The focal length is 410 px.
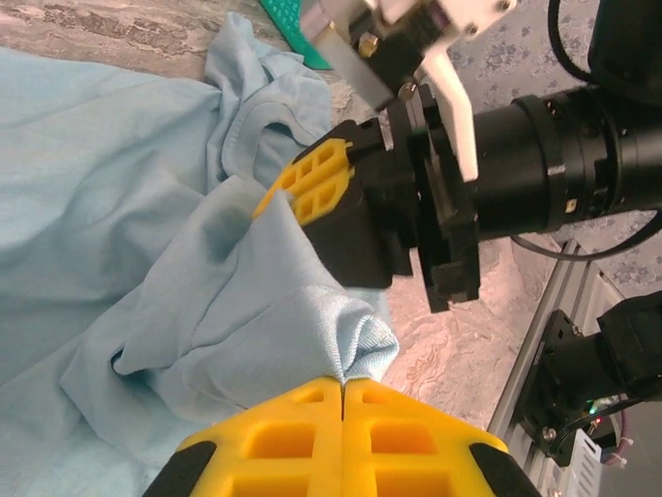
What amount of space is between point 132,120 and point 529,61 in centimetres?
58.9

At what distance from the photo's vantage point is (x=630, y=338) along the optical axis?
363 millimetres

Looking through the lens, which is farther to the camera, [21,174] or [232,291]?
[21,174]

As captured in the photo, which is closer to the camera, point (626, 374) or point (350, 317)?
point (350, 317)

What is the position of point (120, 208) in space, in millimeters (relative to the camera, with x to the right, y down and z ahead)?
(-135, -25, 252)

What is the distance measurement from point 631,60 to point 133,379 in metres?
0.243

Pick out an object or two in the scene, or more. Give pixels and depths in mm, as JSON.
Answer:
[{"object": "inside-out t-shirt", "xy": [114, 197], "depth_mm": 263}]

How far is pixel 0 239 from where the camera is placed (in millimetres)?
205

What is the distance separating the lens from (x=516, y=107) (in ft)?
0.550

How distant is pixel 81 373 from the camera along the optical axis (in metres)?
0.199

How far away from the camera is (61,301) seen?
228 millimetres

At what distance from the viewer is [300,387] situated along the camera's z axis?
3.30 inches

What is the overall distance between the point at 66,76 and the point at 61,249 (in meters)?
0.141

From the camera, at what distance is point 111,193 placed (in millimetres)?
263

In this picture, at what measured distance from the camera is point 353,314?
0.097m

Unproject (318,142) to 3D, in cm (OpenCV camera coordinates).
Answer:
(-0.9, -5.3, 20.1)

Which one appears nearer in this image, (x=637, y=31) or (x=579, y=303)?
(x=637, y=31)

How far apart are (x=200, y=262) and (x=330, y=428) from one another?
11.5 cm
